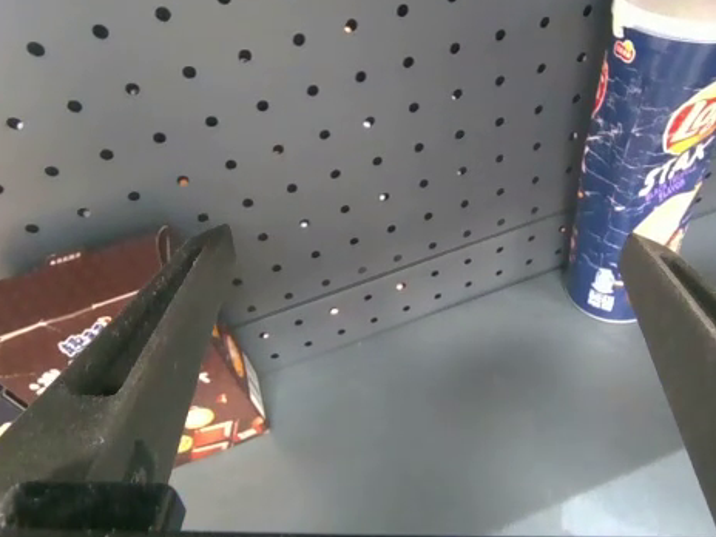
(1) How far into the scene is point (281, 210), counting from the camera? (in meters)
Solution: 0.266 m
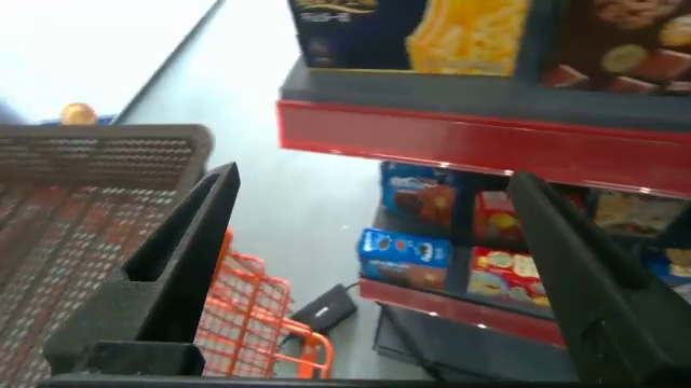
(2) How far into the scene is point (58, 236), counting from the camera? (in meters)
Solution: 0.424 m
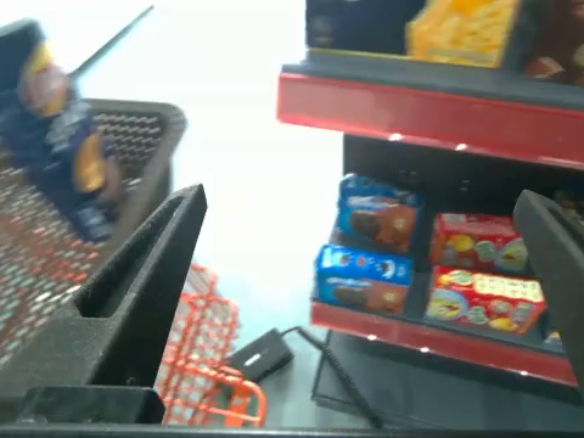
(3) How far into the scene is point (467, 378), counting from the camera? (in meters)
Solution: 0.904 m
